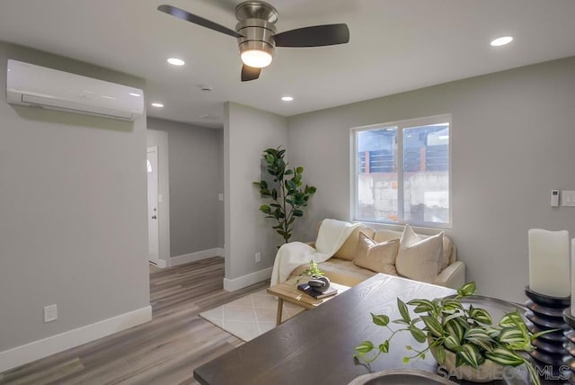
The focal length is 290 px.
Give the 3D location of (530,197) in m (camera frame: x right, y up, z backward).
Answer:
(2.26, -0.05, -2.66)

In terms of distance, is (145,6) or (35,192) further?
(35,192)

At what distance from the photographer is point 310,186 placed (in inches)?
173

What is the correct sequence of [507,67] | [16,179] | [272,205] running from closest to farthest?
[16,179] < [507,67] < [272,205]

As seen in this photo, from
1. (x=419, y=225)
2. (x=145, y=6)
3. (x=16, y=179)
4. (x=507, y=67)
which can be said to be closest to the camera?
(x=145, y=6)

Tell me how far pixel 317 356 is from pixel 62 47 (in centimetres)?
282

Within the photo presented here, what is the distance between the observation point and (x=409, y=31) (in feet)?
6.68

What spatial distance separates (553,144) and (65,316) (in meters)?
4.53

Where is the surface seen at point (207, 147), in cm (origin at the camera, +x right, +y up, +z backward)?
(-152, 85, -548)

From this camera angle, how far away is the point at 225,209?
3812mm

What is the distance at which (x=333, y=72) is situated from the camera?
9.17ft

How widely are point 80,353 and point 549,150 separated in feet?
14.6

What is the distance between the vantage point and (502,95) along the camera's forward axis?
9.14ft

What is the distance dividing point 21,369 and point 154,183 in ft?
10.9

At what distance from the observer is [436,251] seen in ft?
9.12

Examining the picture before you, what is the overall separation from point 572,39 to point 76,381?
176 inches

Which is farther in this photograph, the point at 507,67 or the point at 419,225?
the point at 419,225

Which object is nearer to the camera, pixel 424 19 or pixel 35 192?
pixel 424 19

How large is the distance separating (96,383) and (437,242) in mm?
3080

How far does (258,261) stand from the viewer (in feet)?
13.7

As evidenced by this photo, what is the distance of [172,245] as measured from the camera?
4.96 meters

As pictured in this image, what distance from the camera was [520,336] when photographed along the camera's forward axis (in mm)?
738

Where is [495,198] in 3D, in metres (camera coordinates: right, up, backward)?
(2.07, -0.06, -2.84)
